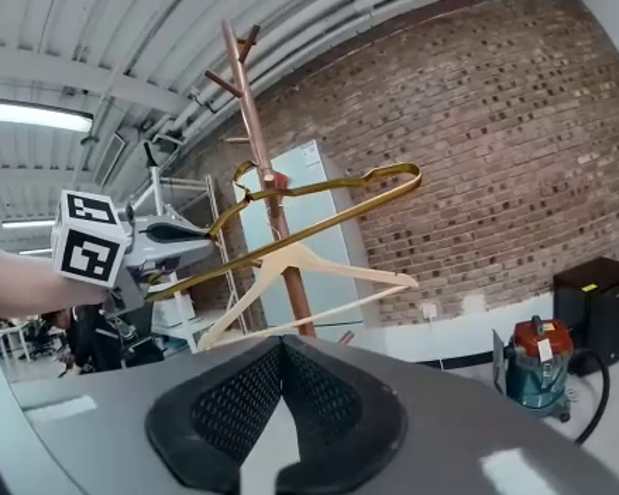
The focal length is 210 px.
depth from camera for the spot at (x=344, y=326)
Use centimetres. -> roughly 94.6 cm
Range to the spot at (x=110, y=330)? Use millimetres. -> roughly 1157 mm
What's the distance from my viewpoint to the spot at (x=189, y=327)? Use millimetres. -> roughly 1485 mm
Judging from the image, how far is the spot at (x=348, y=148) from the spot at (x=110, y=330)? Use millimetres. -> roughly 2219 mm
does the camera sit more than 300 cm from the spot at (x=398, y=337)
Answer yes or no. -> no
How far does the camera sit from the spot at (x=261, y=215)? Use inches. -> roughly 41.0 in
